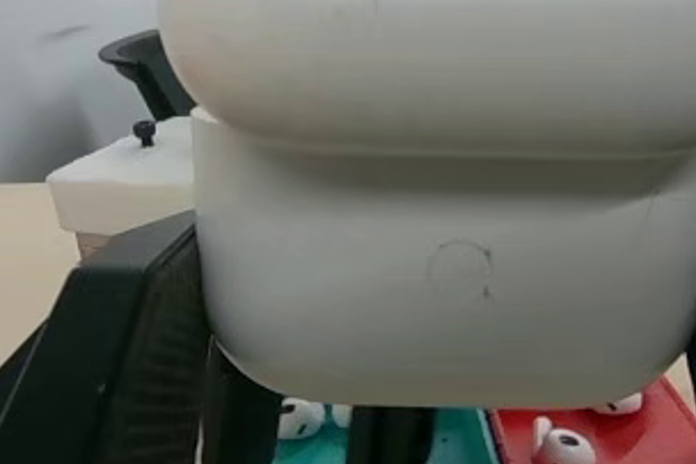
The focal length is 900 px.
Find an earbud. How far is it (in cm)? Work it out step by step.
Pixel: (559, 451)
Edge pixels: (534, 446), (591, 446)
Size in the image = 591 − 534 = 57 px
True size ≈ 1.8 cm
Distance = focal length × true size / size in the image = 900 × 1.8 / 57 = 28.4 cm
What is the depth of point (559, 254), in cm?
8.2
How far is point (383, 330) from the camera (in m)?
0.09
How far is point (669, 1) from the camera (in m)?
0.07
